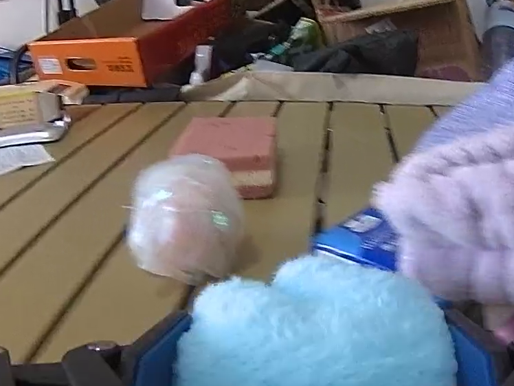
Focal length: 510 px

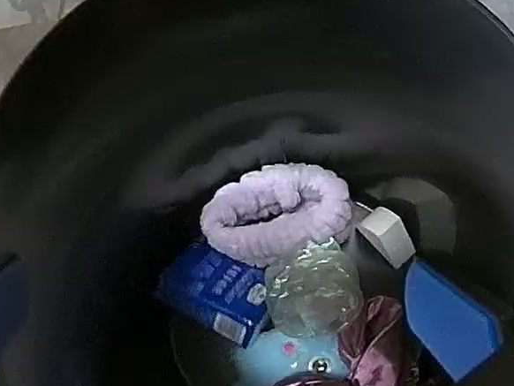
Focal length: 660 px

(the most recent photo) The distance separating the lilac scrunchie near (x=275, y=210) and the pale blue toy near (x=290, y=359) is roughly 10 centimetres.
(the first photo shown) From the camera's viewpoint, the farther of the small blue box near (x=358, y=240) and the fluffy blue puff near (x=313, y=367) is the small blue box.
